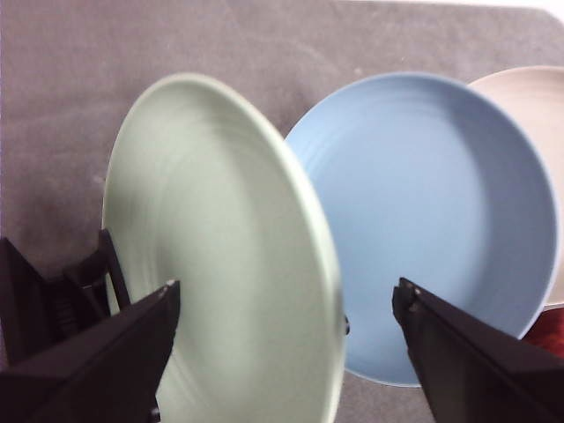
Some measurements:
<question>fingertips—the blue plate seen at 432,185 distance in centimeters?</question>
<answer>17.4 cm</answer>
